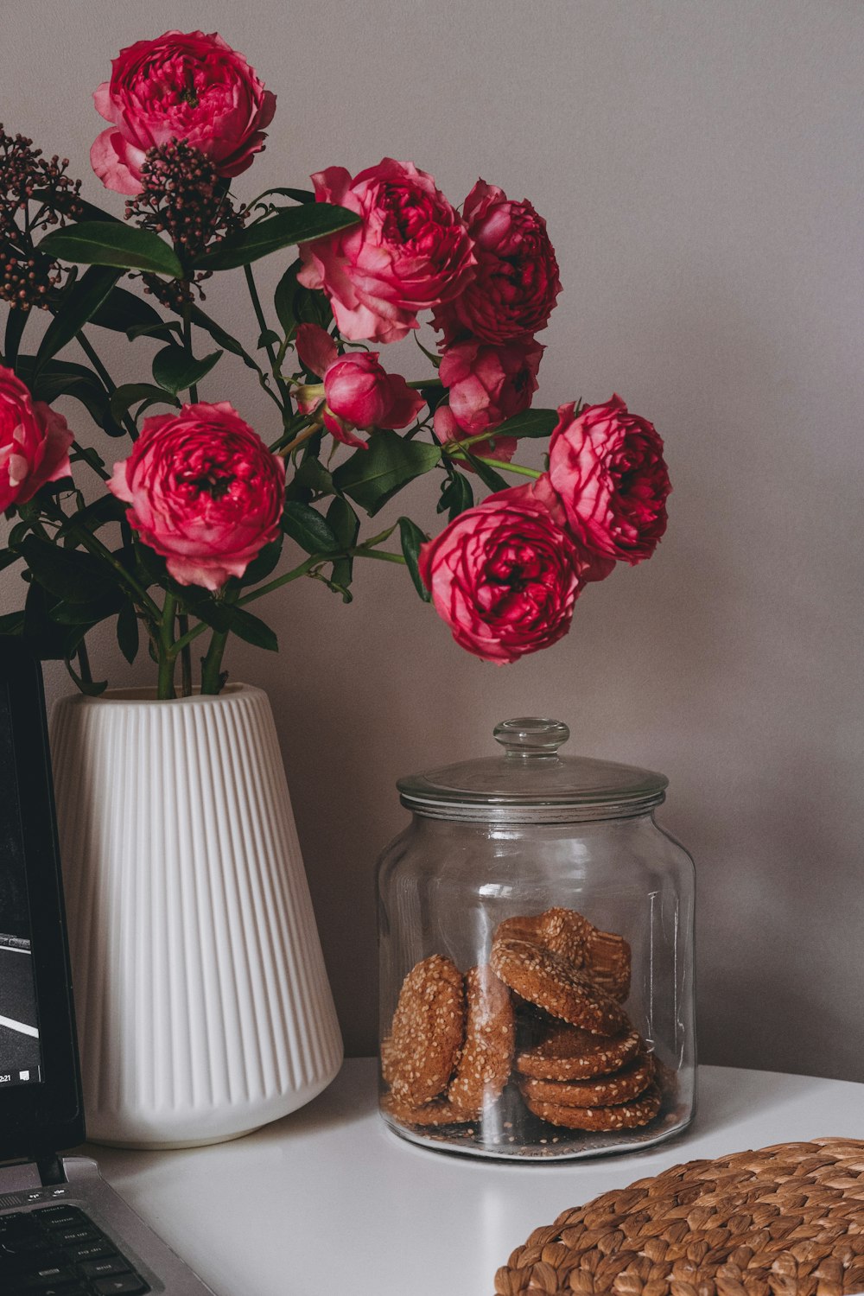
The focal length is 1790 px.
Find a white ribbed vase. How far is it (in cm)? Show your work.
Position in the image: (188, 918)
Edges: (149, 692), (219, 1140)
Size in the image = √((219 − 149)² + (1140 − 692)²) = 453 px
Physical size ≈ 22.4 cm
Depth = focal length × physical size ÷ size in the image = 1790 × 22.4 ÷ 453 = 88.5 cm
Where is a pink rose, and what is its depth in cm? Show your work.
Position in the image: (202, 492)
Edges: (174, 414), (231, 574)
Size in the image = √((231 − 174)² + (574 − 414)²) = 170 px
Physical size ≈ 7.5 cm
Depth = focal length × physical size ÷ size in the image = 1790 × 7.5 ÷ 170 = 79.0 cm
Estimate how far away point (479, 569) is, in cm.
81.2
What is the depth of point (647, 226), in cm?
110.8
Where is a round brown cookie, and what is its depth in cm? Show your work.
Position in the image: (427, 1031)
Edges: (412, 1106), (441, 954)
Size in the image = √((441 − 412)² + (1106 − 954)²) = 155 px
Physical size ≈ 7.7 cm
Depth = focal length × physical size ÷ size in the image = 1790 × 7.7 ÷ 155 = 88.9 cm
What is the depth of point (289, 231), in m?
0.82
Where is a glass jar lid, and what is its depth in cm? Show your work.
Position in the image: (534, 782)
Edges: (397, 784), (666, 782)
Size in the image = √((666 − 397)² + (784 − 782)²) = 269 px
Physical size ≈ 13.9 cm
Depth = focal length × physical size ÷ size in the image = 1790 × 13.9 ÷ 269 = 92.5 cm
